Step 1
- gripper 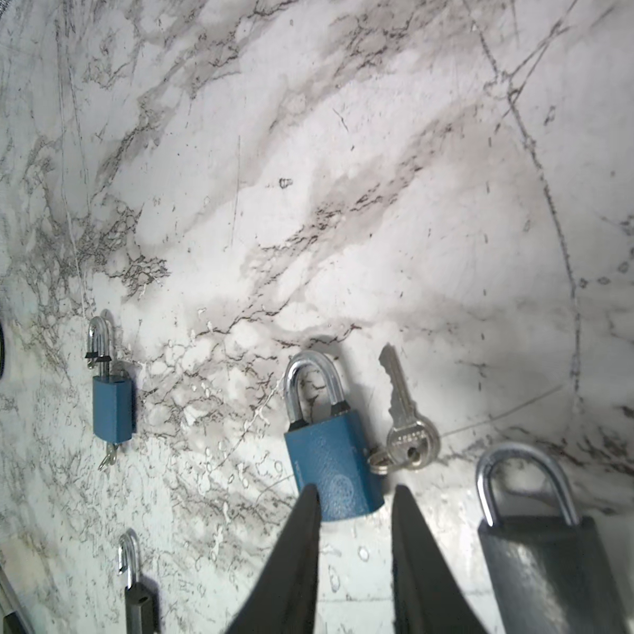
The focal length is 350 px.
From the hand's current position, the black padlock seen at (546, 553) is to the right.
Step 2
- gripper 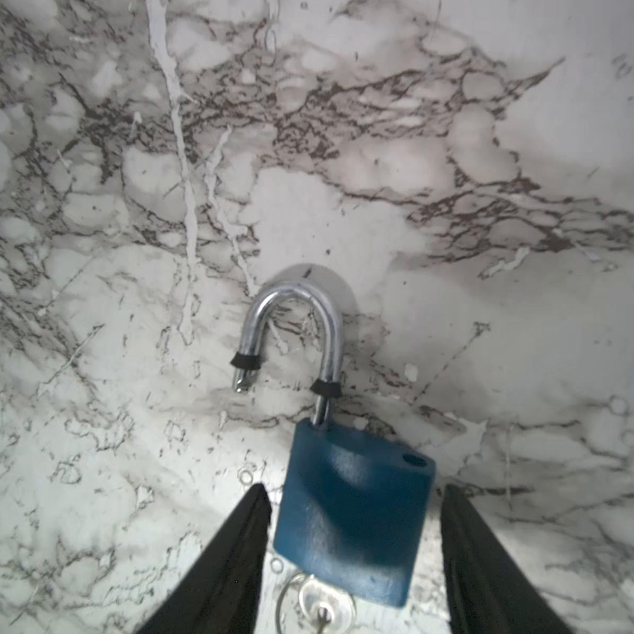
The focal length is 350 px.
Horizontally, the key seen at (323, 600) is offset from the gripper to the left.
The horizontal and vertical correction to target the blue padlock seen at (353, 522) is 0.0 centimeters to the left and 1.0 centimeters down.
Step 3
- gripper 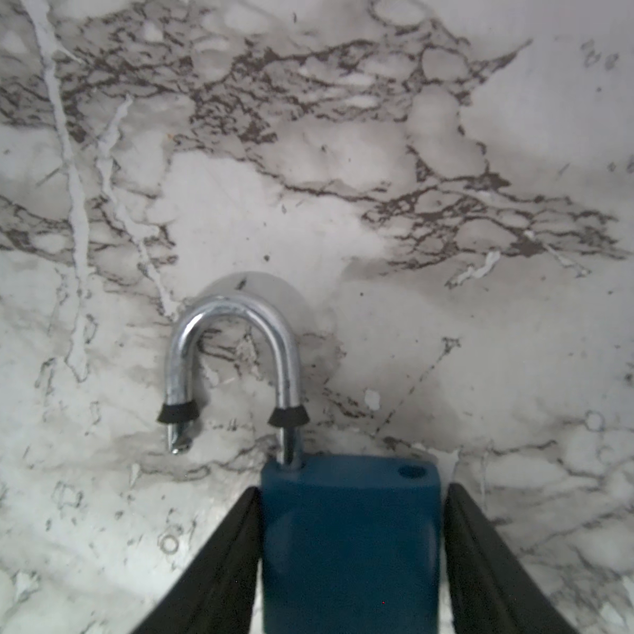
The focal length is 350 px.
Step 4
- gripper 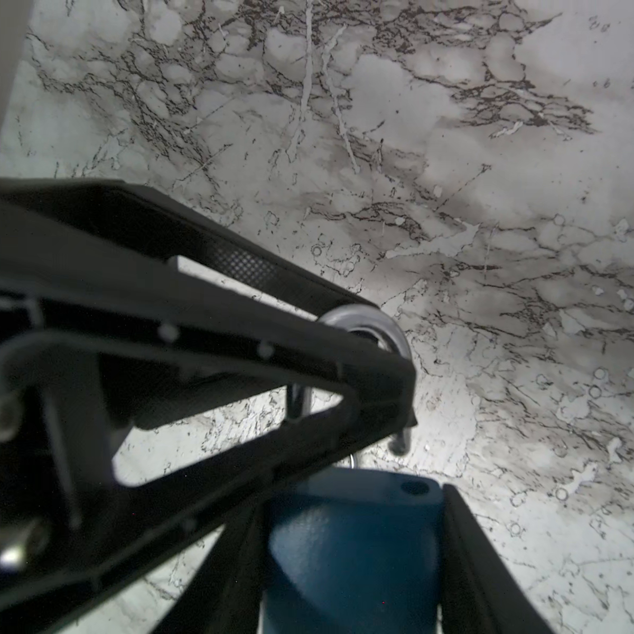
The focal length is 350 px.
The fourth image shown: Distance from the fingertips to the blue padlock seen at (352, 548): 1.3 centimeters.
